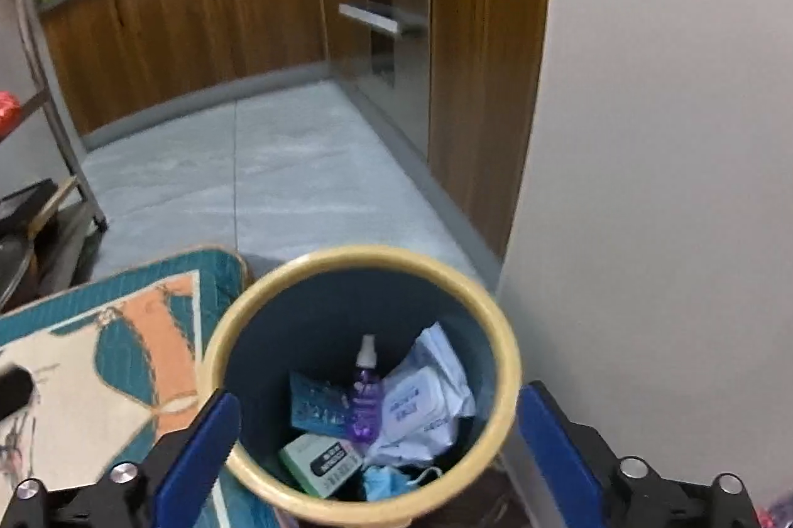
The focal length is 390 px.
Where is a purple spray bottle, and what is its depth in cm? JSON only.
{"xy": [367, 389], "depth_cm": 43.3}
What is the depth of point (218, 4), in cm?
114.5
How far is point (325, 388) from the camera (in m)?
0.45
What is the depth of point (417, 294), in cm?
38.5
